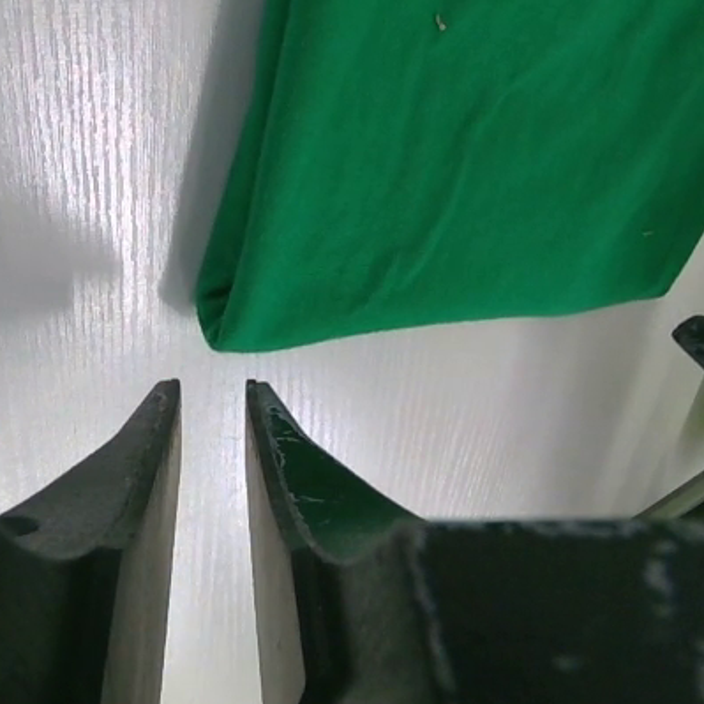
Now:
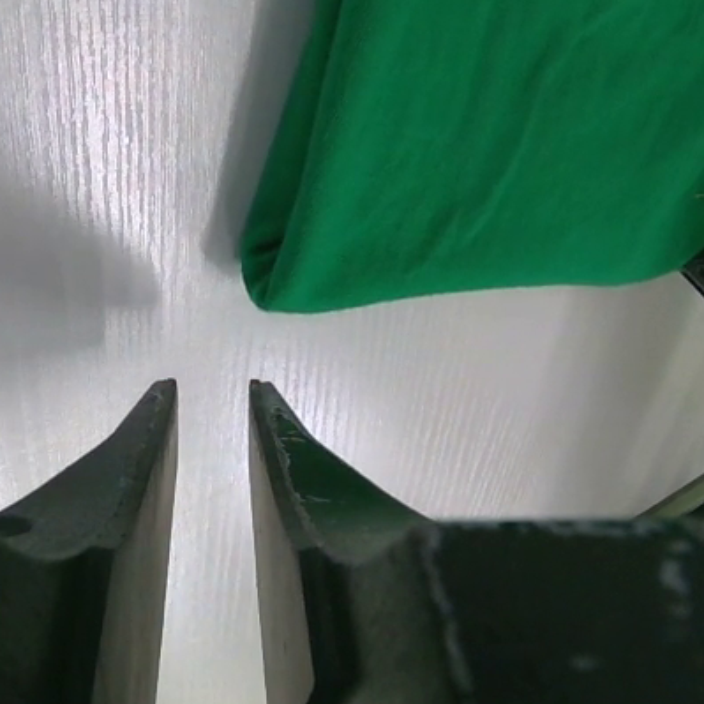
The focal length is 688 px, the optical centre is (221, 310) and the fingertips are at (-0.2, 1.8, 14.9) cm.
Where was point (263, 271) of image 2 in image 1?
[215, 314]
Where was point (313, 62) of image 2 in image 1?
[253, 128]
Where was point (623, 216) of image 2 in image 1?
[562, 253]
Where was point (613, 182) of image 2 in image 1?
[548, 223]
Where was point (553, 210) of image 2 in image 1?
[491, 250]
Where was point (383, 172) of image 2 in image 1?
[323, 223]
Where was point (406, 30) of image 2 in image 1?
[338, 98]
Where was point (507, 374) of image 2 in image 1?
[466, 399]
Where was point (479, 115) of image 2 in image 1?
[412, 168]
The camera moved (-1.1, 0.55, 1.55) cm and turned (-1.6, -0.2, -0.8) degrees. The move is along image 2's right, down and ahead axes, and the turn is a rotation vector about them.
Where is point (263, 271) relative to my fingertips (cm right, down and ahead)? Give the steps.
Same point in image 1: (215, 314)
Lens distortion: small
Without the rotation = (215, 314) rotated by (1.6, 0.2, 0.8) degrees = (217, 295)
Shift in x = 217 - 263 = -46 px
Pixels from centre = 217 - 221 = -4 px
Depth = (focal length * move right - pixels from centre * move ahead) / shift = (688 * (-1.1) - (-4) * 1.55) / (-46) = (-756.8 - (-6.2)) / (-46) = -750.6 / (-46) = 16.3 cm
Right of the camera = (x - centre x) * depth / focal length = (263 - 221) * 16.3 / 688 = 1.0 cm
Down from the camera = (y - centre y) * depth / focal length = (271 - 310) * 16.3 / 688 = -0.9 cm
From the fingertips = (right, down, depth) - fingertips = (1.0, -0.9, 16.3) - (-0.2, 1.8, 14.9) = (1.2, -2.7, 1.4) cm
Between the fingers? no
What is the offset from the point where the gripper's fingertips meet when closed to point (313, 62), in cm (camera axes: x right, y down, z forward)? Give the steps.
Same point in image 1: (253, 128)
Lens distortion: small
Without the rotation = (253, 128) rotated by (1.6, 0.2, 0.8) degrees = (258, 108)
Shift in x = 258 - 313 = -55 px
Pixels from centre = 258 - 221 = 37 px
Depth = (focal length * move right - pixels from centre * move ahead) / shift = (688 * (-1.1) - 37 * 1.55) / (-55) = (-756.8 - 57.35) / (-55) = -814.15 / (-55) = 14.8 cm
Right of the camera = (x - centre x) * depth / focal length = (313 - 221) * 14.8 / 688 = 2.0 cm
Down from the camera = (y - centre y) * depth / focal length = (62 - 310) * 14.8 / 688 = -5.3 cm
From the fingertips = (right, down, depth) - fingertips = (2.0, -5.3, 14.8) - (-0.2, 1.8, 14.9) = (2.2, -7.1, -0.1) cm
Between the fingers? no
